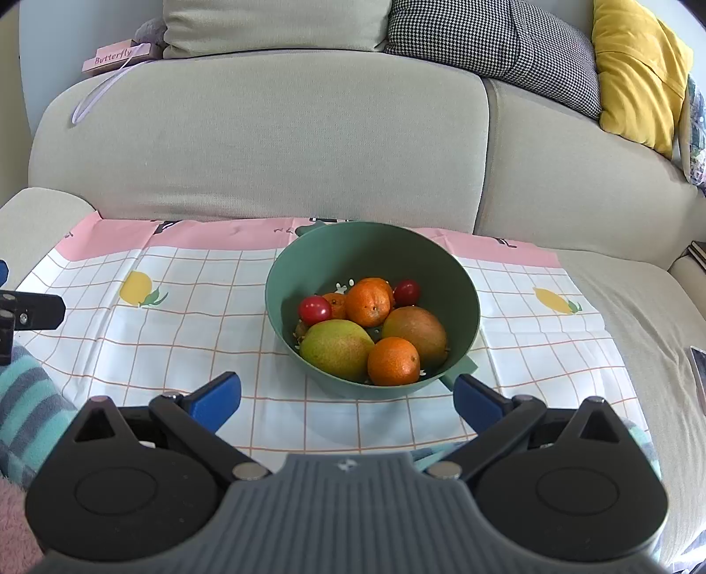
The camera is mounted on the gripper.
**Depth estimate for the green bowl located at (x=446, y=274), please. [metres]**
Depth: 0.337 m.

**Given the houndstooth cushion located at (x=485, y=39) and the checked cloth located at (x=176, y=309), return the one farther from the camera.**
Farther: the houndstooth cushion

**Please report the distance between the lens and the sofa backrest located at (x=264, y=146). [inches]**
It's roughly 19.0 in from the lens.

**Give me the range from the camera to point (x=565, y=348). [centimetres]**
It's about 34.6 cm away.

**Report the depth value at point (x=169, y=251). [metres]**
Maybe 0.418 m.

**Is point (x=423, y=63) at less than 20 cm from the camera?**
no

